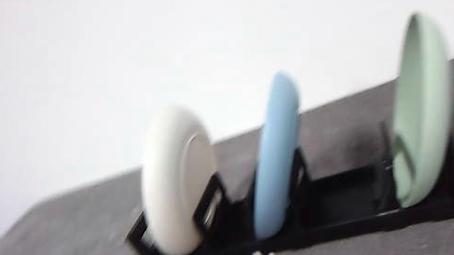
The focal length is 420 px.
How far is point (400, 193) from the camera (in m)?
0.450
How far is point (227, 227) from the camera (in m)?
0.586
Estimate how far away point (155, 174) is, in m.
0.439
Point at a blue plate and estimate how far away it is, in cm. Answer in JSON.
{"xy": [281, 127], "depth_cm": 40.1}
